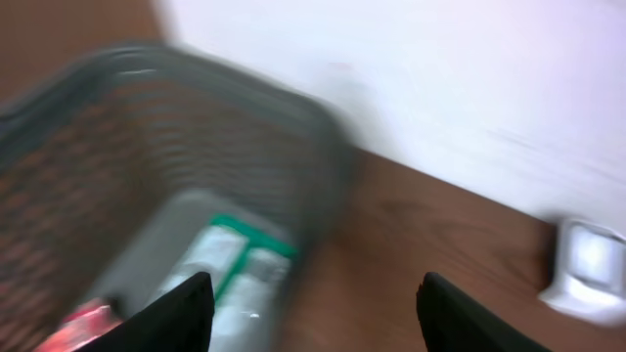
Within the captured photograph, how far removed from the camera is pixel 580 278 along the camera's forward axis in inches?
17.81

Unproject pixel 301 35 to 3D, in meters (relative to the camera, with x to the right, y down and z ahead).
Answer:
(-0.022, -0.228, 0.514)

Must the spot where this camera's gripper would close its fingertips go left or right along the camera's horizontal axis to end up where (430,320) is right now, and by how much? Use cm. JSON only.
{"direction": "right", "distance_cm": 3.2}

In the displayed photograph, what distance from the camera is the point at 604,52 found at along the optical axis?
35.7 cm

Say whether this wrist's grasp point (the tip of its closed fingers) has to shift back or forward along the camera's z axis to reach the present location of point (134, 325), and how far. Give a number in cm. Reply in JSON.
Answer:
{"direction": "back", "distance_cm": 3.2}

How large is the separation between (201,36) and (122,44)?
0.995 ft

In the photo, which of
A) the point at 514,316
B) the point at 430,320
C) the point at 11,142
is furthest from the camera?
the point at 514,316

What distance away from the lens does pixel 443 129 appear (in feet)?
1.73

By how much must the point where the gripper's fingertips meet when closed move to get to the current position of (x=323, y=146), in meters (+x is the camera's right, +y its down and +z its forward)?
(0.008, -0.062, 0.202)

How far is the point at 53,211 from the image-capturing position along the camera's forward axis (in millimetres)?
335

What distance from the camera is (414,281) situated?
0.50 metres

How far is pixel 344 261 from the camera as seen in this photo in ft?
1.67

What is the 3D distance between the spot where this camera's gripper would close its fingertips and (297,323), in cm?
40.3

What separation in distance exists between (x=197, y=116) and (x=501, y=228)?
53.2 centimetres

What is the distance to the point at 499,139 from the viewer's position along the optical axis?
1.623 ft

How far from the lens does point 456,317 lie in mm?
69

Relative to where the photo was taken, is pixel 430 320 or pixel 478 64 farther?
pixel 478 64

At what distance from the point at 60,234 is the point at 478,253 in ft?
1.95

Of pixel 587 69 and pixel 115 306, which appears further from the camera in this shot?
pixel 115 306

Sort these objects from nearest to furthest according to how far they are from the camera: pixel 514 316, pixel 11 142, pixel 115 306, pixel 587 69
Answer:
pixel 11 142 → pixel 587 69 → pixel 115 306 → pixel 514 316

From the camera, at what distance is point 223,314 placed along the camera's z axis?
0.41 metres

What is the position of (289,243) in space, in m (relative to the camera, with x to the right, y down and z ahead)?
(-0.039, 0.100, 0.472)

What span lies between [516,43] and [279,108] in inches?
12.20

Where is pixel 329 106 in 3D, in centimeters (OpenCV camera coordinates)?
(2.6, -13.3, 60.2)

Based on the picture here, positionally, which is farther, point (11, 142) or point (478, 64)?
point (478, 64)

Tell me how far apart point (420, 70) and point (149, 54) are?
35.9 cm

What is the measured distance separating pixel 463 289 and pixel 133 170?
514 millimetres
